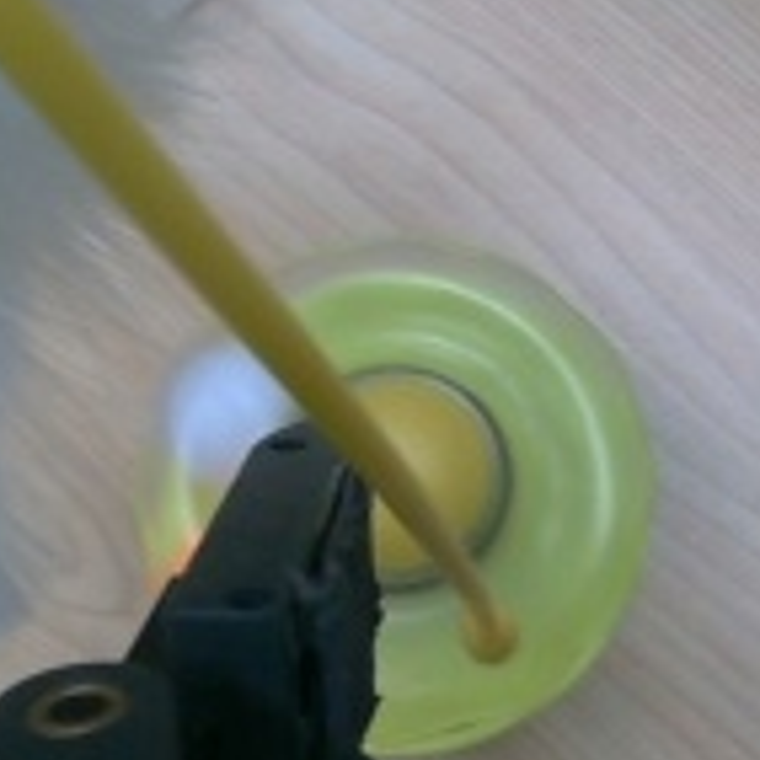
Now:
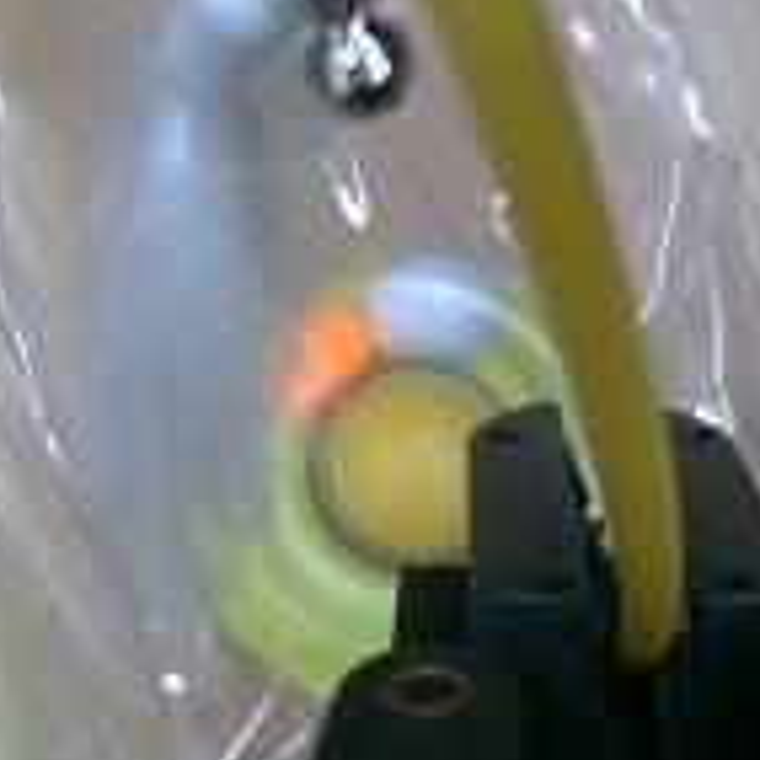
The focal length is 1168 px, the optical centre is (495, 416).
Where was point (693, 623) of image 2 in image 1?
on the gripper
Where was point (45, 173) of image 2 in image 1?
out of view
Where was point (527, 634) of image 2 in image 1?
on the gripper
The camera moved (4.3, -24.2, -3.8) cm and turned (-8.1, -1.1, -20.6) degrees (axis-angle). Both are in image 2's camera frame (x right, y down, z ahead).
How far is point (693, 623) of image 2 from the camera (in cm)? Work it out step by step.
Match in image 1: it moves with the camera, so can't triangulate
Estimated depth ≈ 8.0 cm
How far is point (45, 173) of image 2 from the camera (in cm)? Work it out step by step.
Match in image 1: out of view, so can't triangulate
Estimated depth ≈ 29.1 cm
